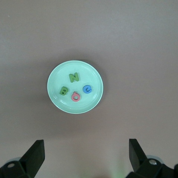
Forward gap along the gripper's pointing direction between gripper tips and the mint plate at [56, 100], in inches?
~14.4 in
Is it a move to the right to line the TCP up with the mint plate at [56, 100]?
no
